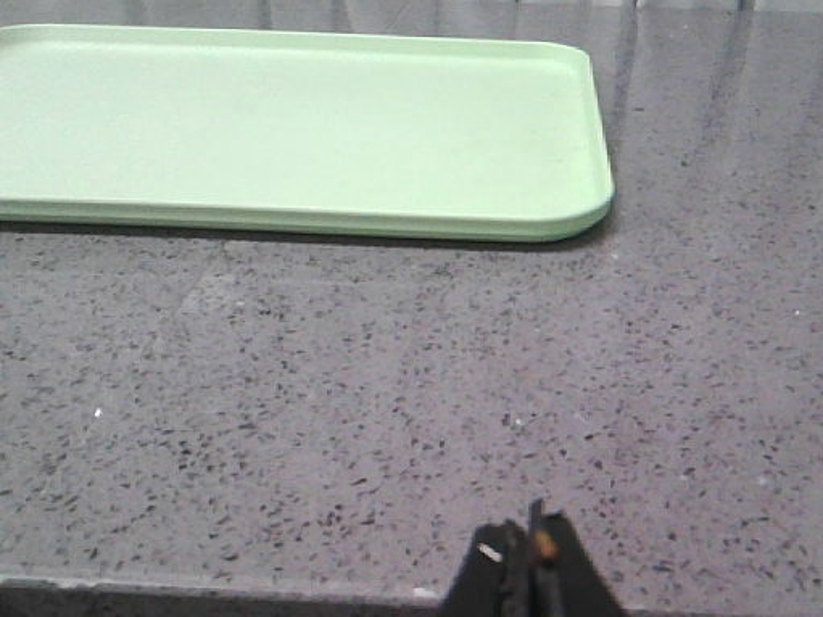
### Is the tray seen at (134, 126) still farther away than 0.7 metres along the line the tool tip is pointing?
no

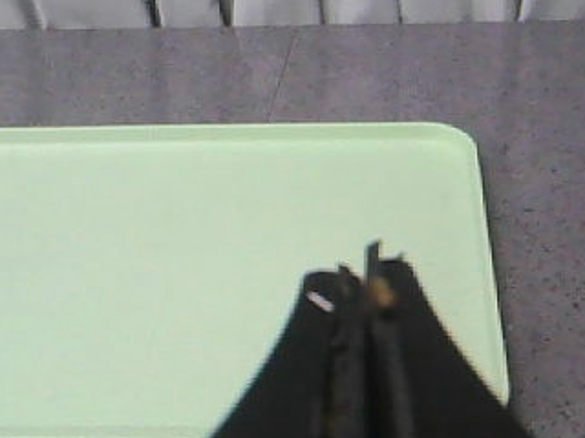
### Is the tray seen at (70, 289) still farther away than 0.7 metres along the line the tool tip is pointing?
no

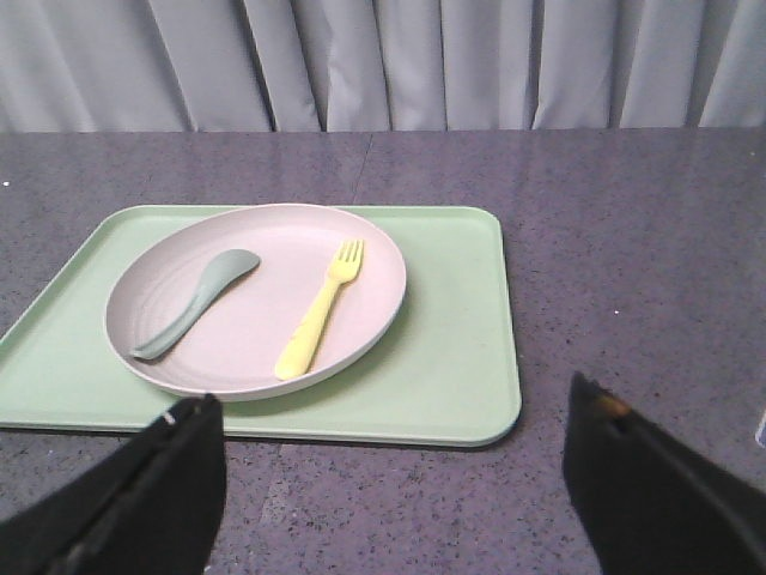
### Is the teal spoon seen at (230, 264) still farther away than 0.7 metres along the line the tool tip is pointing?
no

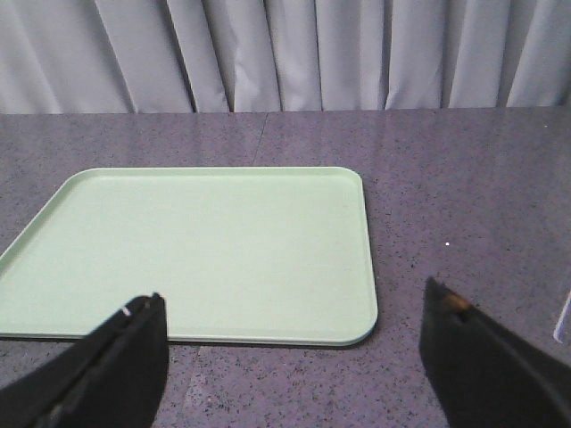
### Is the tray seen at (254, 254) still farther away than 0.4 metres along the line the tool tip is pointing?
no

